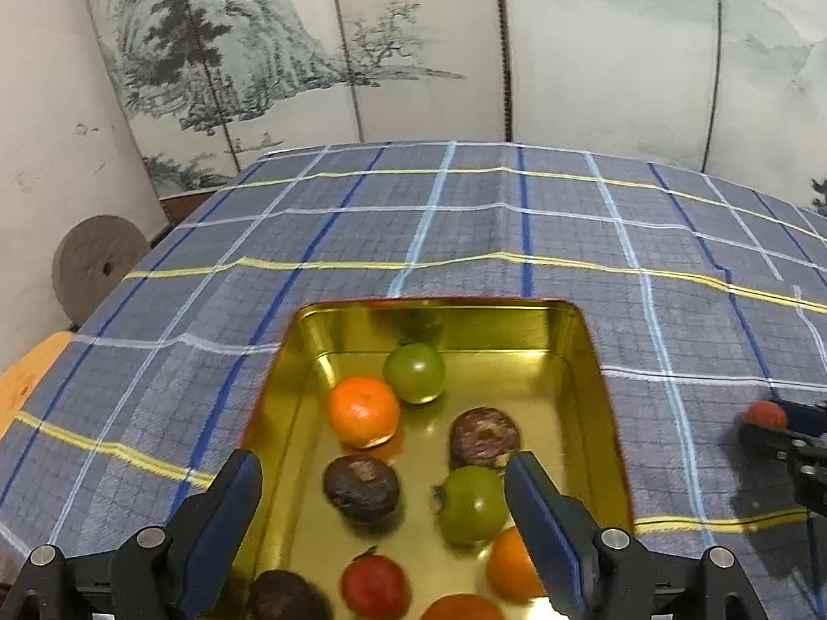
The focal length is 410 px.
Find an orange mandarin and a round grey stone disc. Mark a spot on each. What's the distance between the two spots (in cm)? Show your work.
Orange mandarin: pixel (363, 410), depth: about 21.3 cm
Round grey stone disc: pixel (99, 266), depth: about 126.4 cm
Offset in the image plane: about 113.3 cm
Depth offset = 126.4 - 21.3 = 105.1 cm
Straight-line distance = sqrt(offset in the image plane^2 + depth offset^2) = sqrt(113.3^2 + 105.1^2) = 154.5 cm
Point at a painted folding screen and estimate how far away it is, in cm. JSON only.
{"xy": [510, 20], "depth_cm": 60.6}
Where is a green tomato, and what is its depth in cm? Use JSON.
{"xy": [414, 372], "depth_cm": 22.8}
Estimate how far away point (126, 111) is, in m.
1.191
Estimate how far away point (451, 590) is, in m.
0.170
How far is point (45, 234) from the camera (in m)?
1.076
